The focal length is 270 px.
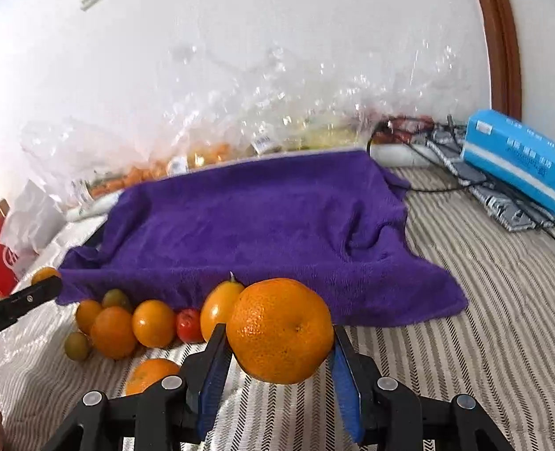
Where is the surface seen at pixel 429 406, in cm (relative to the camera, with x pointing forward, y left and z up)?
(5.9, -4.6, -5.2)

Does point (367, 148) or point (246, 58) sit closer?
point (367, 148)

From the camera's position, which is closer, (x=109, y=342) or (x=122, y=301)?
(x=109, y=342)

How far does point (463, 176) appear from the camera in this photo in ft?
0.830

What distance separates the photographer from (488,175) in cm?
23.9

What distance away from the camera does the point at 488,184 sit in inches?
9.24

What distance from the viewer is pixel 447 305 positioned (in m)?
0.143

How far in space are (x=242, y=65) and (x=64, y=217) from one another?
0.561m

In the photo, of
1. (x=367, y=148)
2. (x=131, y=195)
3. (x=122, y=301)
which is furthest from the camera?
(x=131, y=195)

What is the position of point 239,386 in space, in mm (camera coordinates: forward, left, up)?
(135, 22, -91)

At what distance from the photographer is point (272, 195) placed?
0.317 m

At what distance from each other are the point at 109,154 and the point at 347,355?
1.788ft

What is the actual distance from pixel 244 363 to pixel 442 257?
0.570 ft

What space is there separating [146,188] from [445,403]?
421 millimetres

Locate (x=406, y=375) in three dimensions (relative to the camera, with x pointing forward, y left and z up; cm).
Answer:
(11.9, -7.1, -7.9)

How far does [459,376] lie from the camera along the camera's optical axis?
107mm

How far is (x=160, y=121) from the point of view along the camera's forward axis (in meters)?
0.488

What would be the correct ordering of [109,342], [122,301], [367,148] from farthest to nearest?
[367,148] → [122,301] → [109,342]

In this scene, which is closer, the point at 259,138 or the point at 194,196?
the point at 194,196

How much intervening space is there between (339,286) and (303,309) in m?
0.059

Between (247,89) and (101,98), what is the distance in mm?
346

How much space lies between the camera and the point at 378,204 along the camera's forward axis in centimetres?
19.8

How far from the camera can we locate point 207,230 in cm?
28.4
